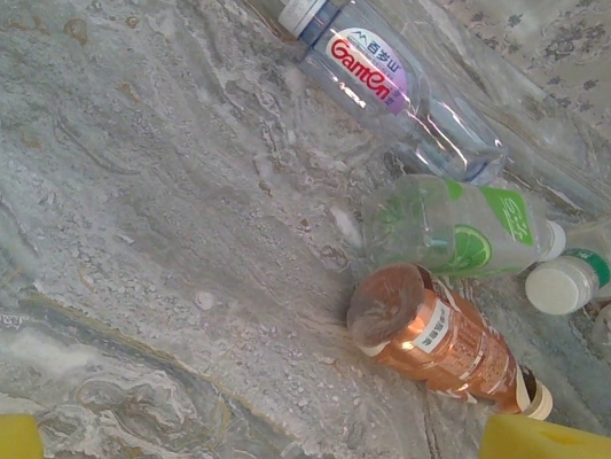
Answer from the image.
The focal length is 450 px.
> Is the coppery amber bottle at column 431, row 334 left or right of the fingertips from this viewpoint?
Right
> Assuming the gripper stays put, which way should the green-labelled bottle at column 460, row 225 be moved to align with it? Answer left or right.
Left
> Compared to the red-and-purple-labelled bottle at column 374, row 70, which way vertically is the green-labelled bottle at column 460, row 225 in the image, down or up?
Down
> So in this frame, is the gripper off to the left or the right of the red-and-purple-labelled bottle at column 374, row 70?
Left
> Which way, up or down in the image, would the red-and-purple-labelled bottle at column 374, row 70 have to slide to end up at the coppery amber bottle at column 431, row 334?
Down
